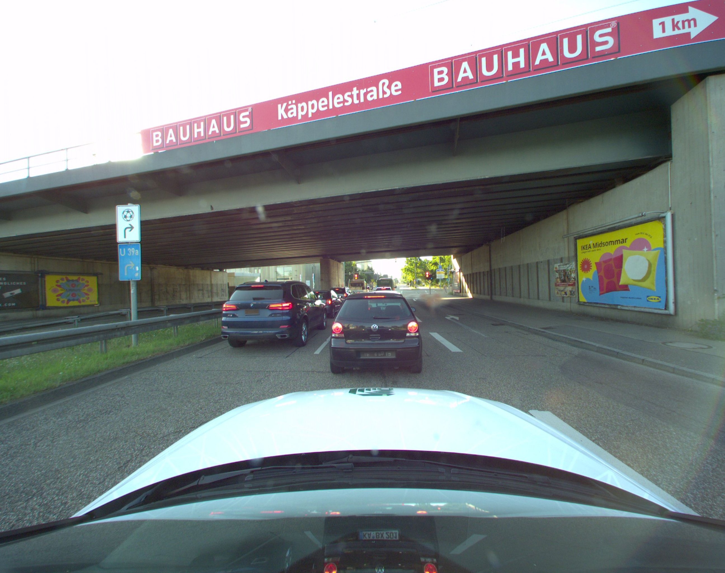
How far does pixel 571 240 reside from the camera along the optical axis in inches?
458

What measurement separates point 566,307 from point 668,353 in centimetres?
744

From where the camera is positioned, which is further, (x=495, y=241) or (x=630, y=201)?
(x=495, y=241)

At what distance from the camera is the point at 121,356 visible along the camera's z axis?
556cm

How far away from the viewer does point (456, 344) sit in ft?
23.1

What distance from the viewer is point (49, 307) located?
21157 mm

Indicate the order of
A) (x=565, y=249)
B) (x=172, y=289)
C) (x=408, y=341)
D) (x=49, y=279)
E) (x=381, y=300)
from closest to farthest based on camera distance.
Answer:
1. (x=408, y=341)
2. (x=381, y=300)
3. (x=565, y=249)
4. (x=49, y=279)
5. (x=172, y=289)

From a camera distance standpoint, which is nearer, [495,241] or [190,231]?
[190,231]

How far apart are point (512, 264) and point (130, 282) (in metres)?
35.0

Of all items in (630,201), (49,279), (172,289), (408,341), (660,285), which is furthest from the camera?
(172,289)

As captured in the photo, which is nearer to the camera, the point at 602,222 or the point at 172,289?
the point at 602,222

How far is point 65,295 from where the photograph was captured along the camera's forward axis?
22.2m

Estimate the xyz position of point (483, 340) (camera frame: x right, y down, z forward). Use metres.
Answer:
(3.27, 1.54, 7.66)

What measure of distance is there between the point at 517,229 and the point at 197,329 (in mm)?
19057

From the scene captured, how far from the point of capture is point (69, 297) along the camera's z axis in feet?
73.7

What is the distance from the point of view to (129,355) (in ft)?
18.8

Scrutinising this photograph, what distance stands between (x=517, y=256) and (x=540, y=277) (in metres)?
3.03

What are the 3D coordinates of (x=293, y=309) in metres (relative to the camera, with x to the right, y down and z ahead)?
(-1.83, 0.61, 6.72)

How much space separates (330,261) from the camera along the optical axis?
30824mm

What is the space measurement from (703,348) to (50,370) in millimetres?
11971

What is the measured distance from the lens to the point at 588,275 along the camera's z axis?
10.5 m

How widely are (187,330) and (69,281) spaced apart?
23449 millimetres

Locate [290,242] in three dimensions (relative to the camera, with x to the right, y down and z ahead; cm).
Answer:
(-586, -317, 2071)
